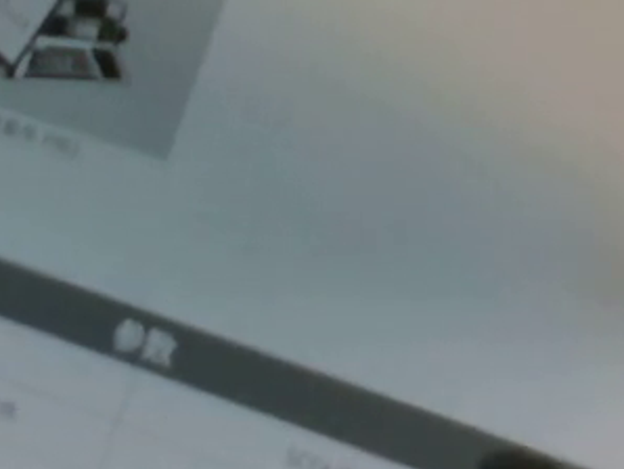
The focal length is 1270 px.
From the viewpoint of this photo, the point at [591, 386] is 16.7 centimetres away.
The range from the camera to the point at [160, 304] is 18.0 centimetres.
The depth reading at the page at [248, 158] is 18.1 centimetres.
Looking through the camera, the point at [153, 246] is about 18.2 centimetres away.
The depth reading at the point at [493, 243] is 17.2 centimetres.
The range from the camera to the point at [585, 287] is 16.9 centimetres.
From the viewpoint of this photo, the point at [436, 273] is 17.3 centimetres away.
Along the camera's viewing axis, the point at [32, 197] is 18.7 centimetres out.
